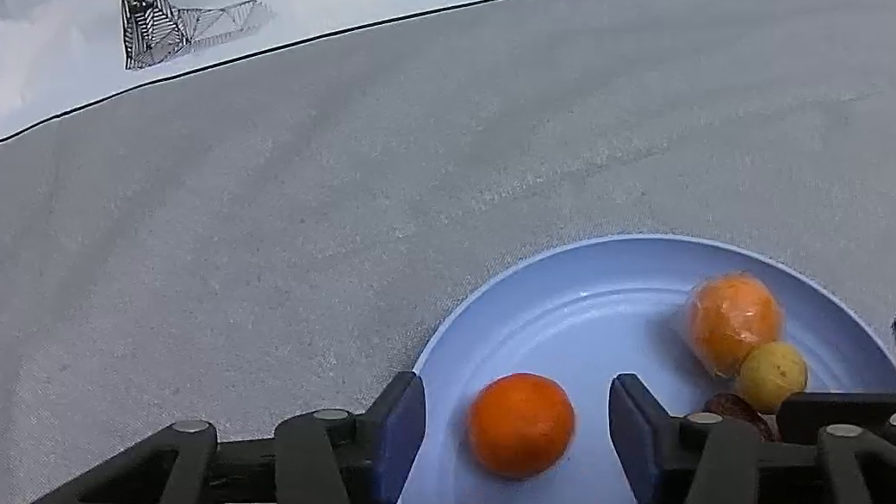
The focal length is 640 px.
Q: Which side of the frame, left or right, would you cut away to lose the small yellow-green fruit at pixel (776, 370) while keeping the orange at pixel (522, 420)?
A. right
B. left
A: A.
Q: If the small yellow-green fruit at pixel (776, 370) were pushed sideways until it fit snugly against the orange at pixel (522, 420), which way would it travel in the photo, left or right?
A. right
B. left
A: B.
